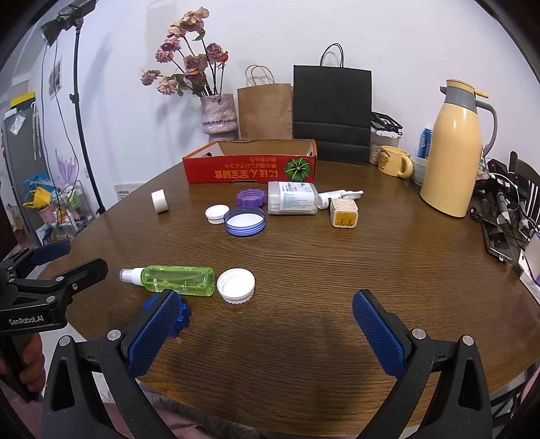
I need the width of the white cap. roughly 4.1 centimetres
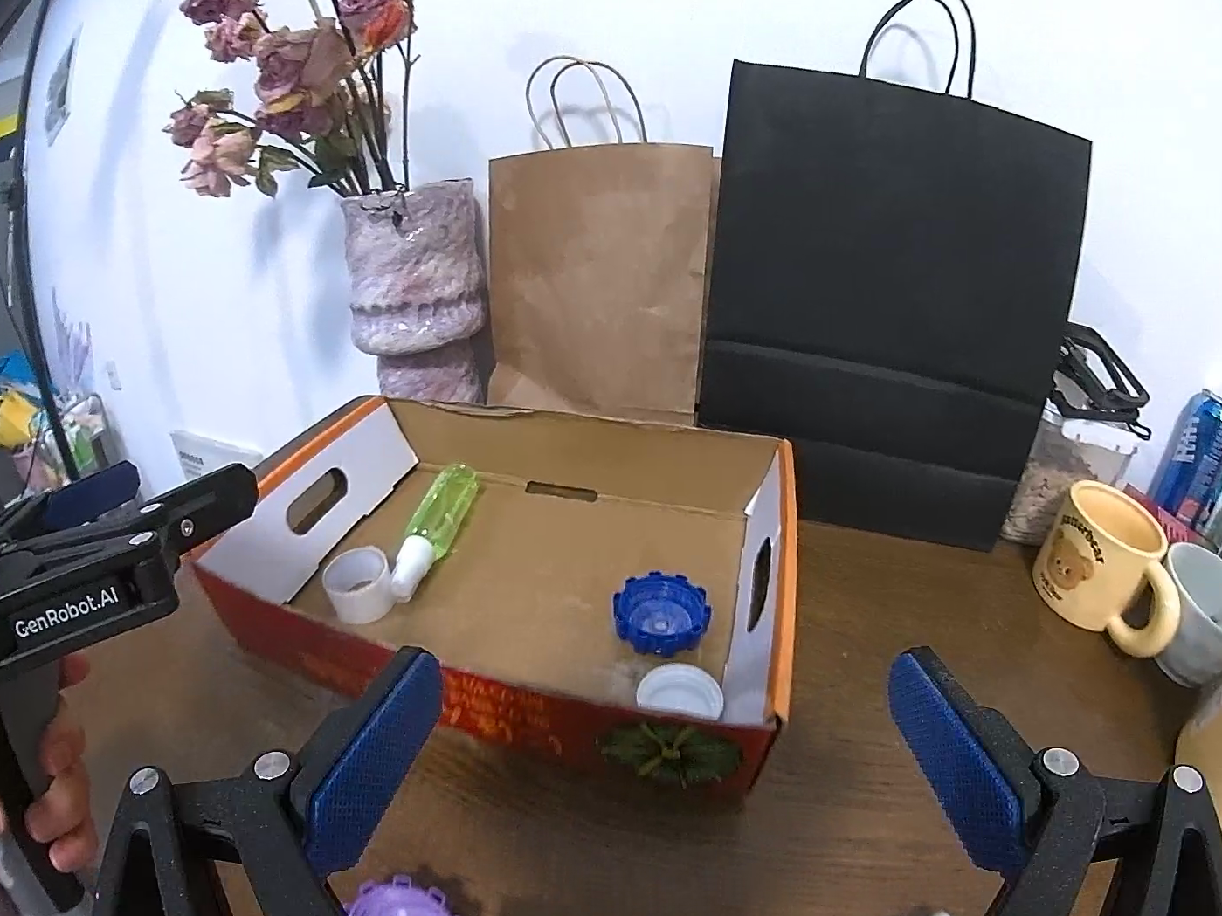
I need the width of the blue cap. roughly 5.3 centimetres
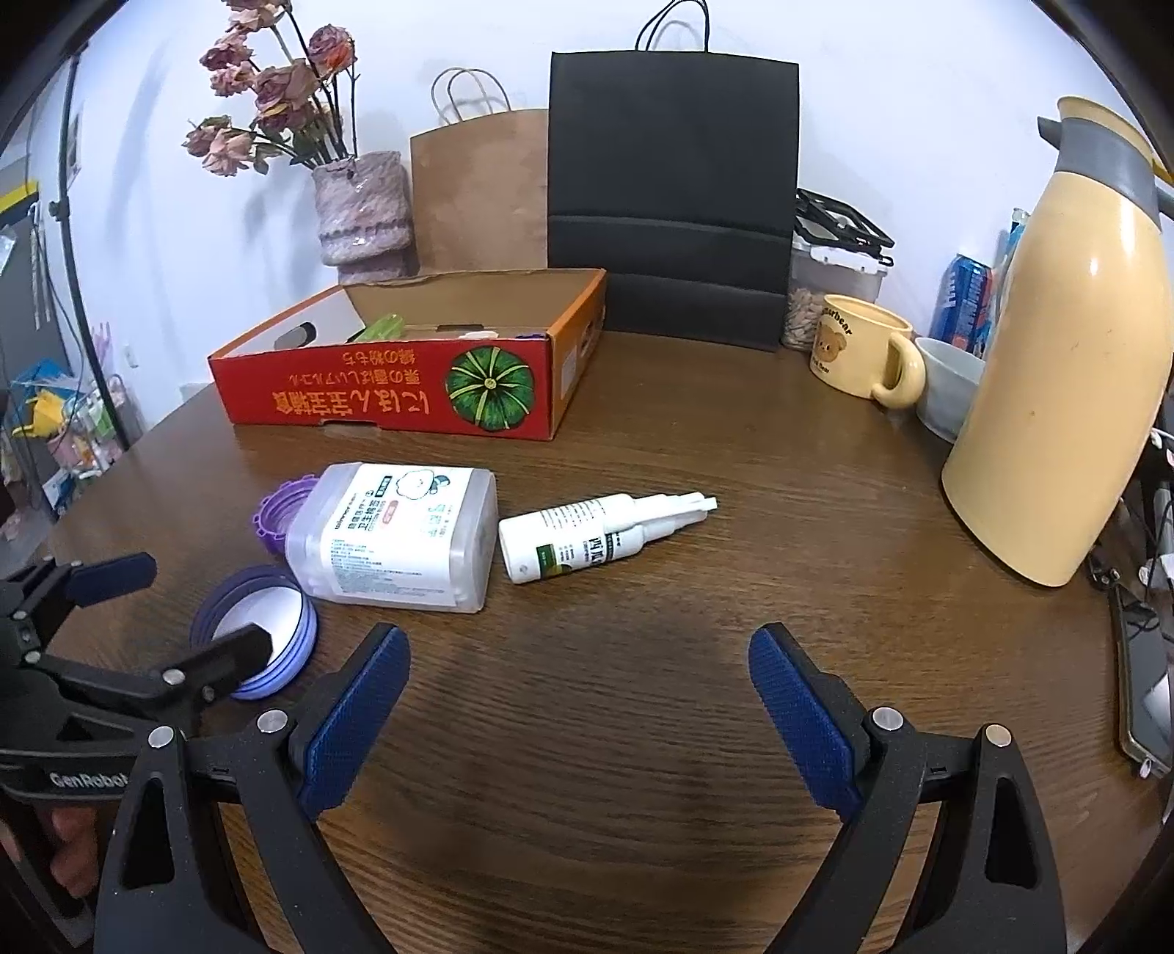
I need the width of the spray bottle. roughly 2.7 centimetres
